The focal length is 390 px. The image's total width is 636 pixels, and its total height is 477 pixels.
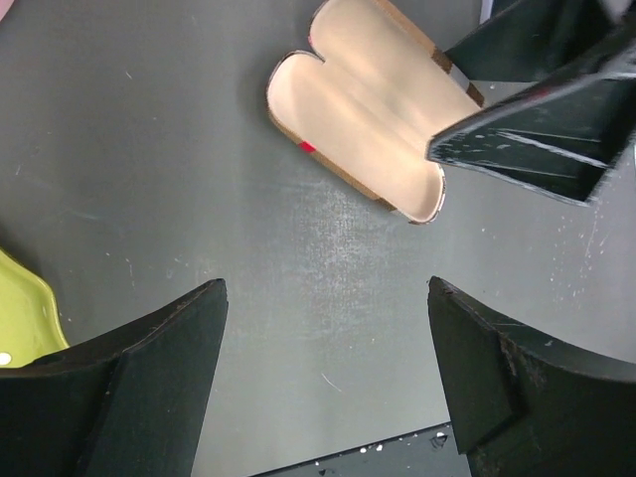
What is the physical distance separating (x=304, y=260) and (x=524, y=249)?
226mm

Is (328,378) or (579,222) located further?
(579,222)

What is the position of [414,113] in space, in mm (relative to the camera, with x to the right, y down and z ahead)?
(71, -97, 298)

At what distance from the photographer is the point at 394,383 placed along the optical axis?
35.2 centimetres

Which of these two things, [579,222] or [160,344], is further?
[579,222]

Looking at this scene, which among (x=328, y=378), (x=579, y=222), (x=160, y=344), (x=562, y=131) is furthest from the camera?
(x=579, y=222)

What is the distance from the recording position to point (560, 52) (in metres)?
0.235

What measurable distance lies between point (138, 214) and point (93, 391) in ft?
0.683

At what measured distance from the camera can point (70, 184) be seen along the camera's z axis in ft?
0.774

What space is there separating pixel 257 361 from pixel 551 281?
1.014 ft

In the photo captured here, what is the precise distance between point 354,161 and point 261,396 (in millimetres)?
197

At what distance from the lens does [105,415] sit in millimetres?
69

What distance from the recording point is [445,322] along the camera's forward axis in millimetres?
125

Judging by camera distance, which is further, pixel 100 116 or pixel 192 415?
pixel 100 116

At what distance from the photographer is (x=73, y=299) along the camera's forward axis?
24.8 centimetres

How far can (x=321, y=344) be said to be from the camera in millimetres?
318

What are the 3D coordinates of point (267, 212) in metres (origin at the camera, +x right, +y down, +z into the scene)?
(-0.040, -0.020, 0.283)

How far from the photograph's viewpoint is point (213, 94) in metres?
0.256

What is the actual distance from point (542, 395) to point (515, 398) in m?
0.011

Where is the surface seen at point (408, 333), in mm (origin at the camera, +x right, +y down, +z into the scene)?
(77, 84, 347)

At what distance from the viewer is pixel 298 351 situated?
0.312m

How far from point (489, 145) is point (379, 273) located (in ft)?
0.528

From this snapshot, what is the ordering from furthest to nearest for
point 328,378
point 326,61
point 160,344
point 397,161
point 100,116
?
point 328,378 → point 397,161 → point 326,61 → point 100,116 → point 160,344
